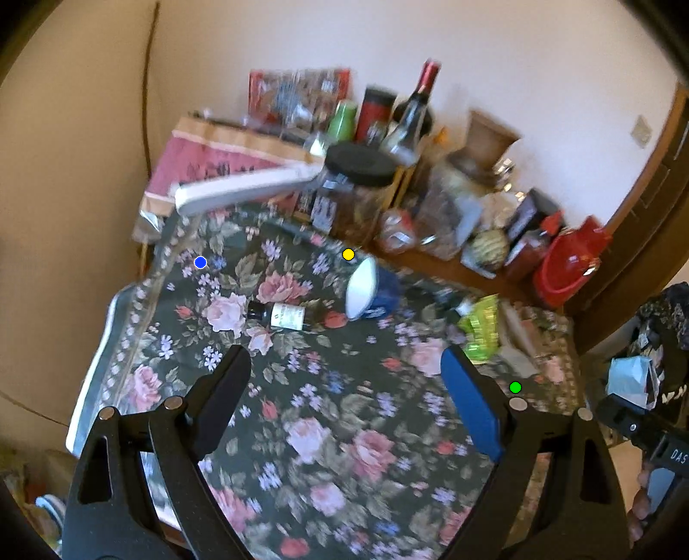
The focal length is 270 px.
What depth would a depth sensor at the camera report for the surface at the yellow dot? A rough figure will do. Approx. 0.33 metres
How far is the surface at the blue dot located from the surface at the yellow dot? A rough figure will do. Approx. 0.18 metres
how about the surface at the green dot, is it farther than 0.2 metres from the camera Yes
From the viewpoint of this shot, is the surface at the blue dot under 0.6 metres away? Yes
